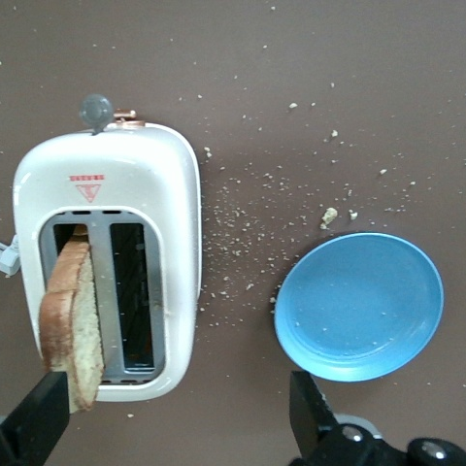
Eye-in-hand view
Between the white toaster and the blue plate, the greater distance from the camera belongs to the blue plate.
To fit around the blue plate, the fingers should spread 7.8 inches.
